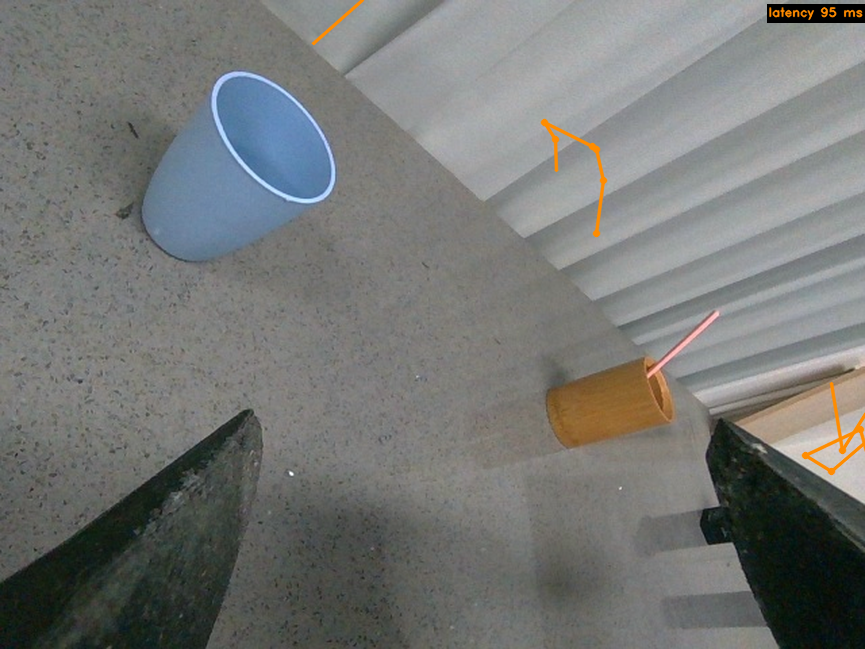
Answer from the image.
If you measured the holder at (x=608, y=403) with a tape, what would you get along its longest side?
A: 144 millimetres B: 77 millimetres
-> A
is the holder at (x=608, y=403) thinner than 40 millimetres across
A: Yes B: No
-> B
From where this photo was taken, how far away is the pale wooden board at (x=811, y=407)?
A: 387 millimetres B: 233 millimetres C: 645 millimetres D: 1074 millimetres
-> D
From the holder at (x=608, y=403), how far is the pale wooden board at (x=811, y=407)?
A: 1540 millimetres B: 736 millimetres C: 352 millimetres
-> B
